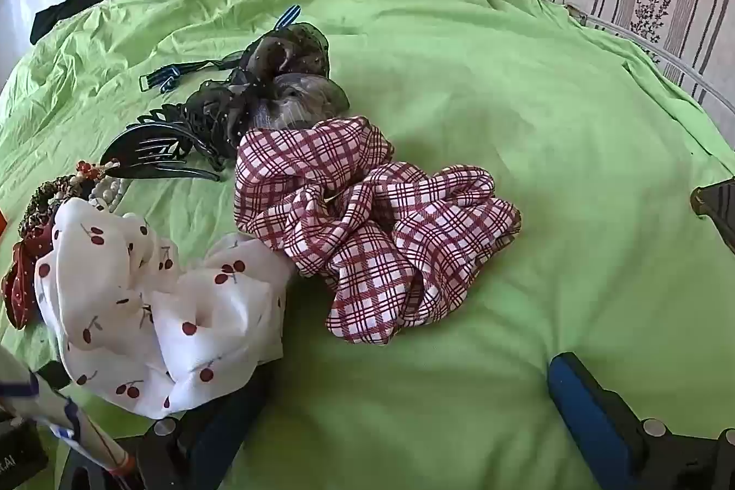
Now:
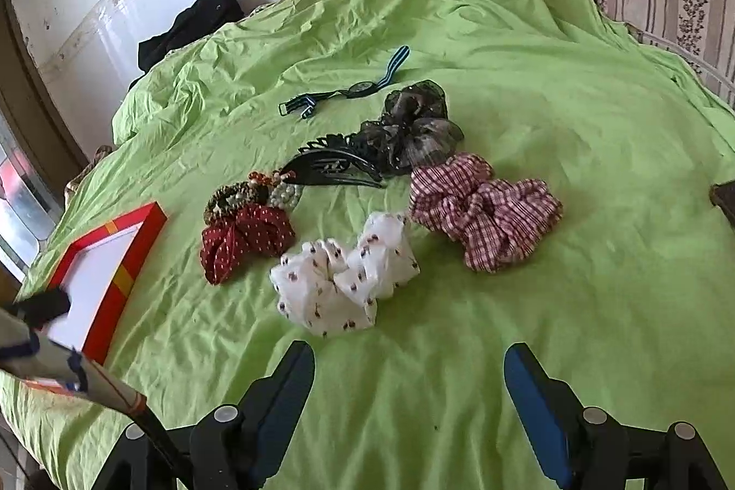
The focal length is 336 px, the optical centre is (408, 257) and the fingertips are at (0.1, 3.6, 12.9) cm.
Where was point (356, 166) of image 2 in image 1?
[197, 150]
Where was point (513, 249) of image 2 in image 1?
[430, 301]
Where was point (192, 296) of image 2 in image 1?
[4, 343]
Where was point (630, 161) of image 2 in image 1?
[598, 150]
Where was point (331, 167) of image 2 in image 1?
[167, 153]
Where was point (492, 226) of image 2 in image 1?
[389, 254]
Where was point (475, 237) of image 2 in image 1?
[354, 274]
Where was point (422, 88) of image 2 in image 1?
[297, 33]
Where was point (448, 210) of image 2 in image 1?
[302, 212]
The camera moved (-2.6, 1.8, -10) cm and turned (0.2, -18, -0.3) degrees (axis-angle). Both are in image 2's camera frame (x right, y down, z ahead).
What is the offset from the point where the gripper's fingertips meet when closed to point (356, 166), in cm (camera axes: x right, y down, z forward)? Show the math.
Same point in image 1: (197, 150)
Lens distortion: too large to triangulate
Estimated depth ≈ 29.4 cm
Right of the camera ≈ -4.7 cm
Down from the camera ≈ -8.2 cm
Offset = (right, down, depth) − fingertips = (-4.7, -8.2, 29.4) − (0.1, 3.6, 12.9) = (-4.8, -11.8, 16.5) cm
Between the fingers? no
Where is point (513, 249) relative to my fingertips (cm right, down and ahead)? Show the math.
Same point in image 1: (430, 301)
Lens distortion: small
Corrected for the turn = (430, 301) rotated by (-0.2, 18, 0.3) degrees = (542, 306)
Parallax in y = 306 − 249 = 57 px
Pixels from centre = 306 − 257 = 49 px
Depth = (focal length × move down − pixels from centre × move ahead) ÷ parallax = (336 × 1.8 − 49 × (-10)) ÷ 57 = (604.8 − (-490)) ÷ 57 = 1094.8 ÷ 57 = 19.2 cm
Right of the camera ≈ 6.2 cm
Down from the camera ≈ -0.5 cm
Offset = (right, down, depth) − fingertips = (6.2, -0.5, 19.2) − (0.1, 3.6, 12.9) = (6.1, -4.1, 6.3) cm
Between the fingers? no
